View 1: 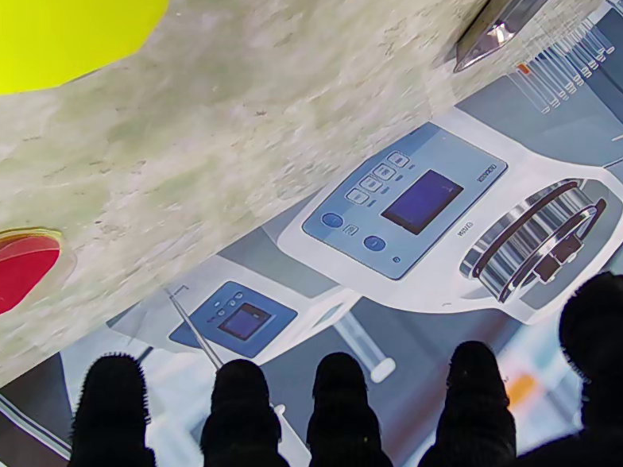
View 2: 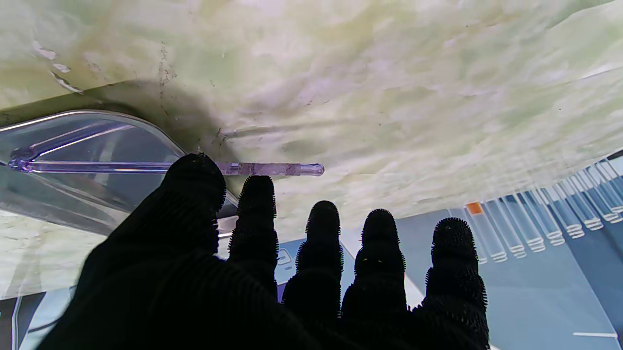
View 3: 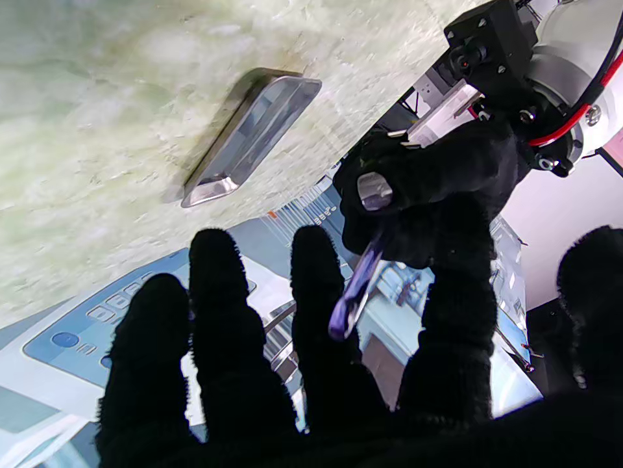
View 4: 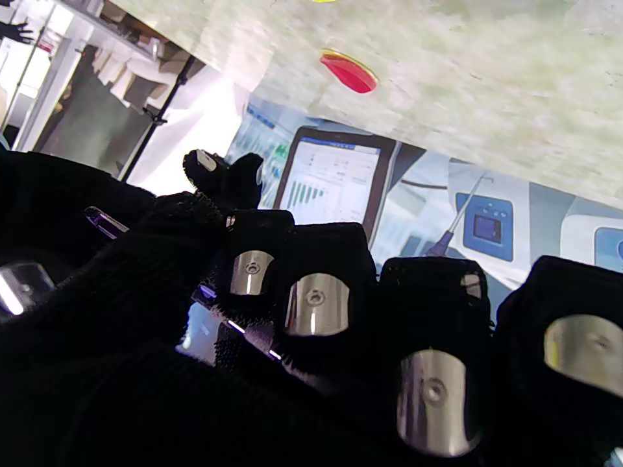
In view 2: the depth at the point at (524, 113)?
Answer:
18.4 cm
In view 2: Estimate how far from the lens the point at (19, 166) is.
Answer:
12.5 cm
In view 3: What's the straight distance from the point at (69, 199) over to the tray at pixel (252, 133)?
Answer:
19.6 cm
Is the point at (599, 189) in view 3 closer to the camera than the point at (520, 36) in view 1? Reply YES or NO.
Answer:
NO
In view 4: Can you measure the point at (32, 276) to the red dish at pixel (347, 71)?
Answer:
40.5 cm
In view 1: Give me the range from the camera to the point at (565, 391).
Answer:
61.0 cm
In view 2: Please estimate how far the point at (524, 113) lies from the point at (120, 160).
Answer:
25.6 cm
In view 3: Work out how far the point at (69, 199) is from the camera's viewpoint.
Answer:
34.0 cm
